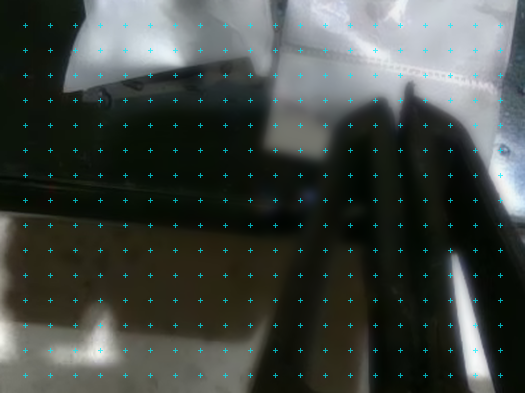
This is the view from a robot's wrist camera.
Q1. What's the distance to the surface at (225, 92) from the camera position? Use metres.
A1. 0.157m

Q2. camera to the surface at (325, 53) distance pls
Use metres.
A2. 0.152m

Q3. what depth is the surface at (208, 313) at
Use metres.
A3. 0.158m

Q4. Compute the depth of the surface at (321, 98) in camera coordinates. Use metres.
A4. 0.152m

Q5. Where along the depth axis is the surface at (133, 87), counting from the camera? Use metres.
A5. 0.148m

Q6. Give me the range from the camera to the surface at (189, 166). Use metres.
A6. 0.157m

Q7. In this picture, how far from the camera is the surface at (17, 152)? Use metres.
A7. 0.157m

